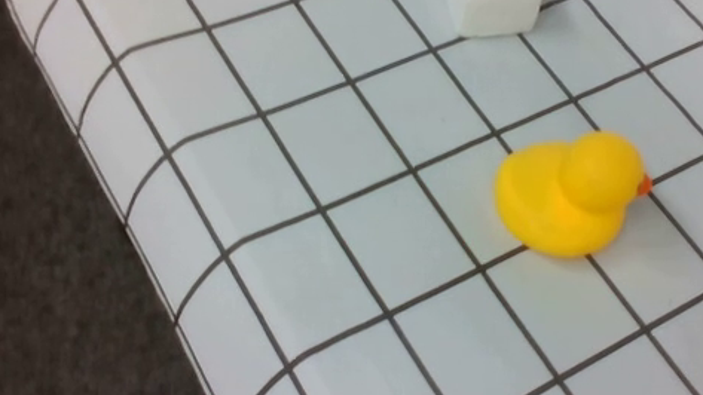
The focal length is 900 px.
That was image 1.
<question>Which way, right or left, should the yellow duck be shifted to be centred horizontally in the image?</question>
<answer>left</answer>
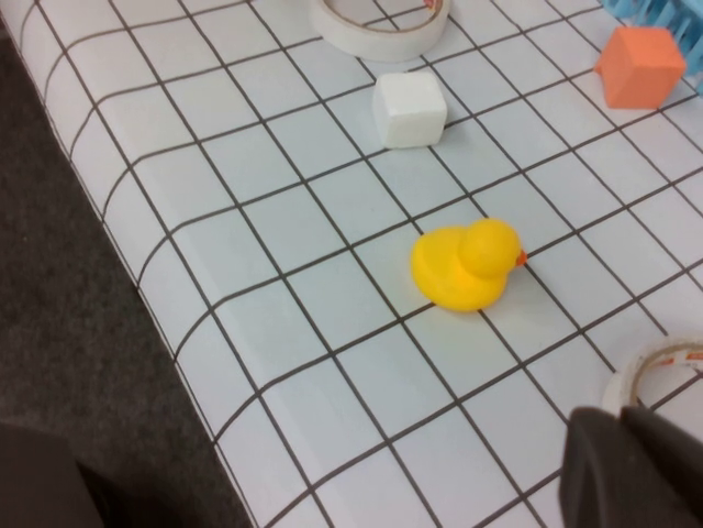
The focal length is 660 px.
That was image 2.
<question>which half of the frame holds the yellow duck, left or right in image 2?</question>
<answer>right</answer>
